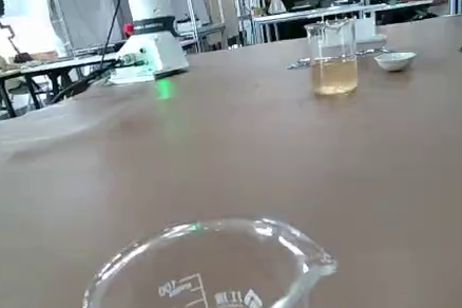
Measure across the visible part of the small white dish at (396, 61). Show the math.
True size ≈ 5.6 cm
Opposite edges: (377, 62), (412, 61)
Size in pixels = √((412 − 377)² + (62 − 61)²) = 35 px
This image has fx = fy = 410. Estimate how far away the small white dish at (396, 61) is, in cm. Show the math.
Distance = focal length × true size ÷ size in pixels = 410 × 5.6 ÷ 35 = 65.6 cm
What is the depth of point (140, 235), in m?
0.29
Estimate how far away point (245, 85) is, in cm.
80.3
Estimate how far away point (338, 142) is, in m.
0.41
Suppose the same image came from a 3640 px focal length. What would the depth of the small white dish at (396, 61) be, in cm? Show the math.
Distance = focal length × true size ÷ size in pixels = 3640 × 5.6 ÷ 35 = 582.4 cm
